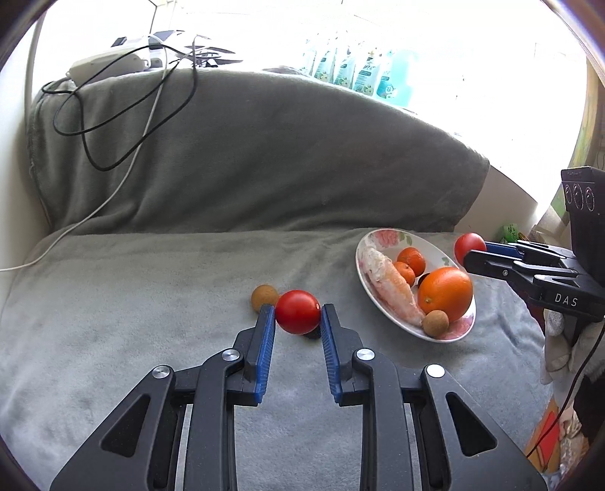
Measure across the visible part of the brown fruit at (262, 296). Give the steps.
True size ≈ 2.5 cm
Edge pixels: (251, 302), (276, 291)
Size in pixels = √((276 - 251)² + (302 - 291)²) = 27 px
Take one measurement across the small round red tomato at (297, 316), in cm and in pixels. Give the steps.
True size ≈ 2.4 cm
Edge pixels: (297, 290), (297, 334)
Size in pixels = 334 - 290 = 44 px
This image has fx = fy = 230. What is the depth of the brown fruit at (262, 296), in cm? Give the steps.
Distance from the camera = focal length × true size / size in pixels = 230 × 2.5 / 27 = 21.3 cm
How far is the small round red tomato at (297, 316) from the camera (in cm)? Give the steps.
Distance from the camera = focal length × true size / size in pixels = 230 × 2.4 / 44 = 12.5 cm
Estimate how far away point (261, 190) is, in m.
0.295
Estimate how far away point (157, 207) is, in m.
0.262
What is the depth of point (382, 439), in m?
0.041
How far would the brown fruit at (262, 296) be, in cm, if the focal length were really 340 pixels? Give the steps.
Distance from the camera = focal length × true size / size in pixels = 340 × 2.5 / 27 = 31.5 cm
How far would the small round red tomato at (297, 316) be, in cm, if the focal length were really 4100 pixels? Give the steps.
Distance from the camera = focal length × true size / size in pixels = 4100 × 2.4 / 44 = 223.6 cm
